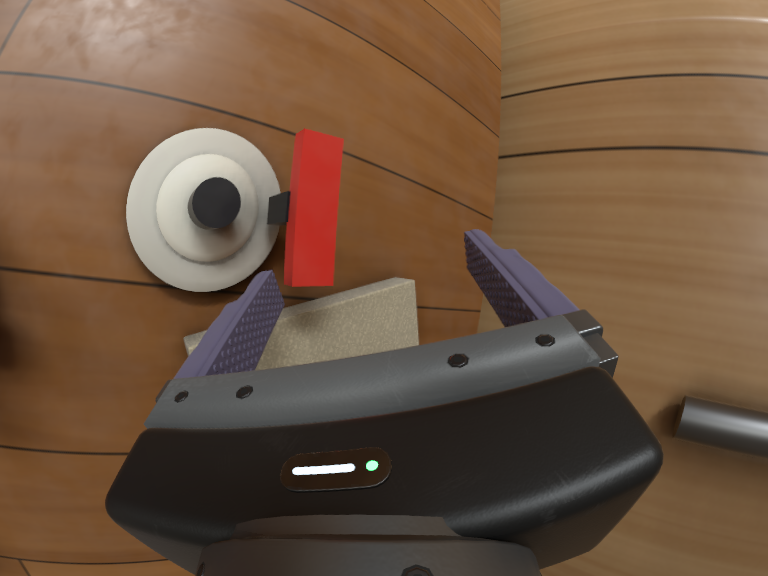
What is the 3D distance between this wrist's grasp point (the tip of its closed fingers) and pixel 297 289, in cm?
11.4

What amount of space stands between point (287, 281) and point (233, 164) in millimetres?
95

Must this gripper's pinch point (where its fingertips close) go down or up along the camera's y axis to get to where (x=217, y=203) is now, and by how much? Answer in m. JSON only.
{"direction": "up", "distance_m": 0.041}

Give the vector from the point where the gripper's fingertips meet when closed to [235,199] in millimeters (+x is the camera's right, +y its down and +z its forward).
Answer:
(-85, -45, 1)

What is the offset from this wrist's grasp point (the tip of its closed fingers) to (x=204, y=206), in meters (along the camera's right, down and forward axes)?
(-0.101, -0.039, -0.012)

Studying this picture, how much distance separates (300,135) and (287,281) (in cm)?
9.4

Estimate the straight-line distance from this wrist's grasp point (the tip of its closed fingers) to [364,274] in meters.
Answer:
0.139

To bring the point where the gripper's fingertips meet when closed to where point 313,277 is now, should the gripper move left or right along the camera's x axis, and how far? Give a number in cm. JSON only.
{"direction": "left", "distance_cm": 3.7}

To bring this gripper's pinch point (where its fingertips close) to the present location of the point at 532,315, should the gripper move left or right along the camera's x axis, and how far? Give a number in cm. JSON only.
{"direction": "right", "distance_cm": 5.5}

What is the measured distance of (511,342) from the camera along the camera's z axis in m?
0.069

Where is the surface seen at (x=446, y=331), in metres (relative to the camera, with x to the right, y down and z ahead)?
(0.083, 0.057, 0.424)

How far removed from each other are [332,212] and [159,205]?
0.118 metres

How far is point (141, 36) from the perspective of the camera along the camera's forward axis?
14.8 centimetres

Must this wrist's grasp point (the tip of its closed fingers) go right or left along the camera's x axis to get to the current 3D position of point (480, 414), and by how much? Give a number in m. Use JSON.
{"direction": "right", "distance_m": 0.025}

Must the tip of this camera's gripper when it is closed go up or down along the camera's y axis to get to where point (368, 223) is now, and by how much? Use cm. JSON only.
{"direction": "up", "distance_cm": 5.3}

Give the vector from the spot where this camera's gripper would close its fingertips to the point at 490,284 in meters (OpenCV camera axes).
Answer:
(0.056, 0.009, -0.044)

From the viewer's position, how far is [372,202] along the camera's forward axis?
31.9 cm

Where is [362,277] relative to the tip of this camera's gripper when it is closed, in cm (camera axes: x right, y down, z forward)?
(-1.3, 0.0, 13.7)

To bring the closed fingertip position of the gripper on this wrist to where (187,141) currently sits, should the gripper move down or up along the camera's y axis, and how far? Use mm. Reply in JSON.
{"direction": "up", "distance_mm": 91}

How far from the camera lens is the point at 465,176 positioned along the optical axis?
41.5cm
